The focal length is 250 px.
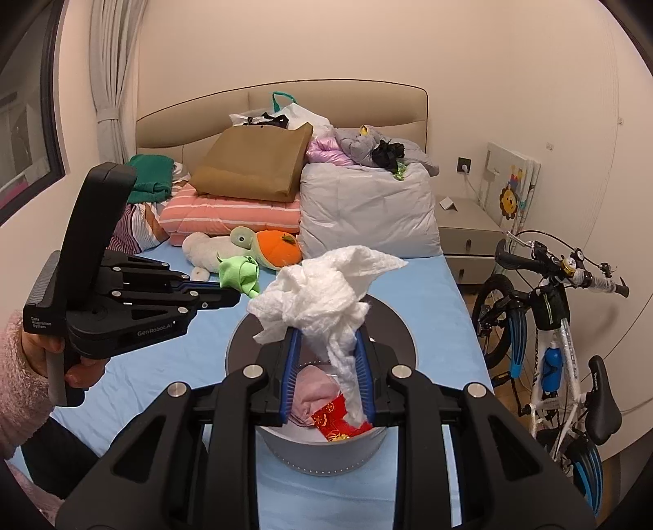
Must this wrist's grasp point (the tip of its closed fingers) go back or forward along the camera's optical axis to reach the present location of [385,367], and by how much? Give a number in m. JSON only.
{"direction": "back", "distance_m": 0.047}

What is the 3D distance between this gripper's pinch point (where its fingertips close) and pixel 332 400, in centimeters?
40.3

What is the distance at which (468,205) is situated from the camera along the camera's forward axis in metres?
1.322

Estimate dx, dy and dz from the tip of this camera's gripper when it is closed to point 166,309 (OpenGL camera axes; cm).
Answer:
(-10.4, 0.6, -0.8)

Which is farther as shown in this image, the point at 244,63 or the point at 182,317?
the point at 244,63

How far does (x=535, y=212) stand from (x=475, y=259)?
1.421 ft

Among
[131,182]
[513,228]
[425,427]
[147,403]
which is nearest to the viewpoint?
[425,427]

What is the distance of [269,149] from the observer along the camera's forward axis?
0.851 m

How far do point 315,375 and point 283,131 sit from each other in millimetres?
868

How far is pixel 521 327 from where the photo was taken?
2.177ft

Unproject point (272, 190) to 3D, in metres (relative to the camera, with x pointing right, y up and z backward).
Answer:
(-0.179, 0.237, -0.796)

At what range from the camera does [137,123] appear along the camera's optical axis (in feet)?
3.566

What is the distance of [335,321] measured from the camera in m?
0.102

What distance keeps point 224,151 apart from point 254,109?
1.217 feet

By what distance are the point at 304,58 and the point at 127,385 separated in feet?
4.950

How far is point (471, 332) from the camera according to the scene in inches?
23.85

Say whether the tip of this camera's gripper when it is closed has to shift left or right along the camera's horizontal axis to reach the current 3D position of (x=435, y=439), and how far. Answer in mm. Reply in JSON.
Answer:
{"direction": "right", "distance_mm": 26}

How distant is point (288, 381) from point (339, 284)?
0.159 feet

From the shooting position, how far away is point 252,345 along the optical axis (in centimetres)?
32.6

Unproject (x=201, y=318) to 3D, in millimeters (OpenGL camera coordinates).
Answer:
(-364, -165, -658)

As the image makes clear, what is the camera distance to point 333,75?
1007 millimetres

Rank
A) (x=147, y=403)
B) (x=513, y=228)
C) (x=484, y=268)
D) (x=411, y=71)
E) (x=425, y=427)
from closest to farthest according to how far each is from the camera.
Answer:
1. (x=425, y=427)
2. (x=147, y=403)
3. (x=411, y=71)
4. (x=513, y=228)
5. (x=484, y=268)

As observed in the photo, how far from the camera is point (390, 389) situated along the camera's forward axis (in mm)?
72

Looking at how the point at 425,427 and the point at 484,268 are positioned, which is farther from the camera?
the point at 484,268

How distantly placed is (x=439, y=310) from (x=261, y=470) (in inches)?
24.58

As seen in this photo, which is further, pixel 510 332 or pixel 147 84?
pixel 147 84

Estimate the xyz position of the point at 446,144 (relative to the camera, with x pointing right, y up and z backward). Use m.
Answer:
(0.674, 0.658, -1.184)
